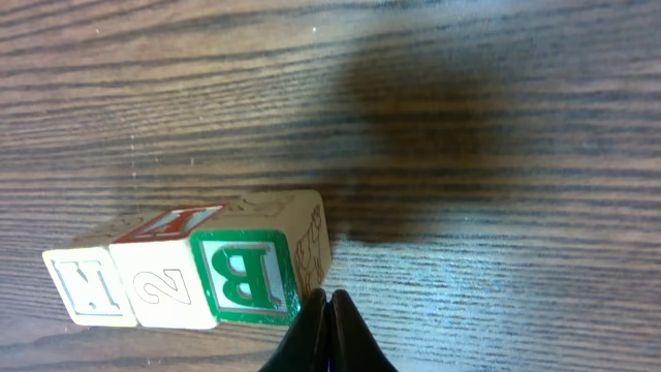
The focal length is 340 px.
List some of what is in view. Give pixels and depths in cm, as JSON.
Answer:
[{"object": "pale letter", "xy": [89, 286], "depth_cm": 10.8}]

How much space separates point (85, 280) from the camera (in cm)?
10.8

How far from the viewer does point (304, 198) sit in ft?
0.34

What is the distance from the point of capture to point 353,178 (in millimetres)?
106

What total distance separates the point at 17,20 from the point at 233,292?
0.13 meters

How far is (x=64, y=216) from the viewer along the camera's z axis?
0.15 meters

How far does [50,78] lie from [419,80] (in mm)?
134

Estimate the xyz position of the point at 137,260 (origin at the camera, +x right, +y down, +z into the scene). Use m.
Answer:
(-0.056, 0.022, 0.098)

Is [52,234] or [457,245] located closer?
[457,245]

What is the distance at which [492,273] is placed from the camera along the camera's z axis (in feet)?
0.34

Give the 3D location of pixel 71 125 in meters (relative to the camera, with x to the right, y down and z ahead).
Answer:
(-0.100, -0.023, 0.129)

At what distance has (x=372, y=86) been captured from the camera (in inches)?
3.76

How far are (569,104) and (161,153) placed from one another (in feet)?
0.42

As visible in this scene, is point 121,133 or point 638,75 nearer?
point 638,75

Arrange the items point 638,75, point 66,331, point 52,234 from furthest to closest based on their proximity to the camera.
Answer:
point 66,331
point 52,234
point 638,75

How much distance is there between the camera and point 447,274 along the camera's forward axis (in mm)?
108

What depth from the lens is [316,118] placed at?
103 millimetres

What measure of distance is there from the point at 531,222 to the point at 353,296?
6.2 cm
